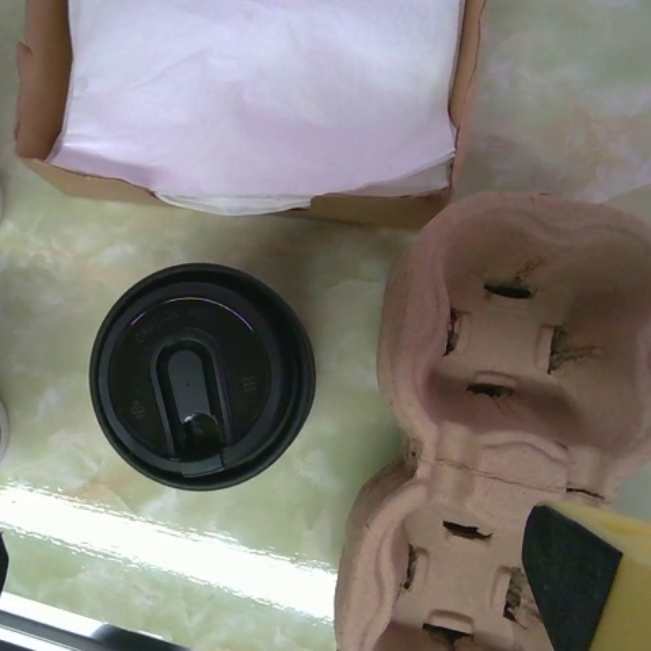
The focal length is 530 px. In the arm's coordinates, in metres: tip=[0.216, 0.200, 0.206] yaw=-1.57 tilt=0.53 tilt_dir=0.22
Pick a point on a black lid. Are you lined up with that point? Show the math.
Black lid: at (202, 373)
Spot straight below the gripper: (298, 446)
Offset right in the picture ≈ -0.034 m
Offset up in the picture ≈ 0.028 m
Picture right, in the arm's axes = (cos(yaw), sin(yaw)) = (cos(-1.57), sin(-1.57)) = (0.001, -1.000)
Picture up, in the arm's axes = (-sin(yaw), cos(yaw)) = (1.000, 0.001)
Move = offset right × picture right + offset up × picture up = -0.034 × (0.001, -1.000) + 0.028 × (1.000, 0.001) = (0.028, 0.034) m
New position = tip + move = (0.216, 0.200) + (0.028, 0.034) = (0.244, 0.234) m
Length of the move = √(0.028² + 0.034²) = 0.044 m
Lined up (within 0.02 m)? 0.044 ≥ 0.02, so no
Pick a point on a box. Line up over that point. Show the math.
Box: at (46, 48)
Spot straight below the gripper: (298, 446)
Offset right in the picture ≈ -0.124 m
Offset up in the picture ≈ 0.194 m
Picture right, in the arm's axes = (cos(yaw), sin(yaw)) = (cos(-1.57), sin(-1.57)) = (0.001, -1.000)
Picture up, in the arm's axes = (-sin(yaw), cos(yaw)) = (1.000, 0.001)
Move = offset right × picture right + offset up × picture up = -0.124 × (0.001, -1.000) + 0.194 × (1.000, 0.001) = (0.194, 0.124) m
New position = tip + move = (0.216, 0.200) + (0.194, 0.124) = (0.410, 0.324) m
Length of the move = √(0.194² + 0.124²) = 0.230 m
Already lined up (within 0.02 m)? 0.230 ≥ 0.02, so no
